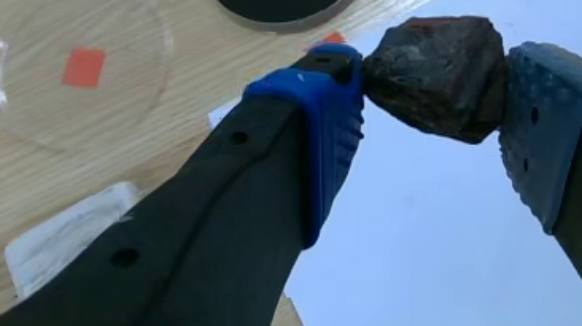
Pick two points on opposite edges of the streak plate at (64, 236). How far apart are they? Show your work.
True span ≈ 6.3 cm
Opposite edges: (11, 276), (130, 183)
Span in the image = √((130 − 11)² + (276 − 183)²) = 151 px
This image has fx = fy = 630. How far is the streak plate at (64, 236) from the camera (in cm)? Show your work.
Depth = focal length × true span ÷ span in the image = 630 × 6.3 ÷ 151 = 26.3 cm
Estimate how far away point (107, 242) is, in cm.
7.8
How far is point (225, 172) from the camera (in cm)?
9.2
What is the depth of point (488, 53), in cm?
14.0
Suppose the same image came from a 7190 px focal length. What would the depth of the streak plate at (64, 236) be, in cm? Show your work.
Depth = focal length × true span ÷ span in the image = 7190 × 6.3 ÷ 151 = 300.0 cm
